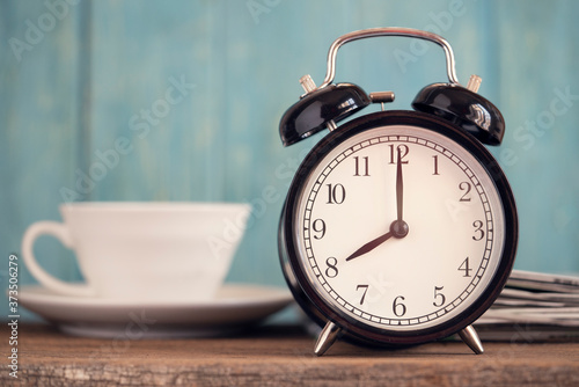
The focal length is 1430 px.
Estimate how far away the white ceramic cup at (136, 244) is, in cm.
70.3
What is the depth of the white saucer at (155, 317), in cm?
67.9
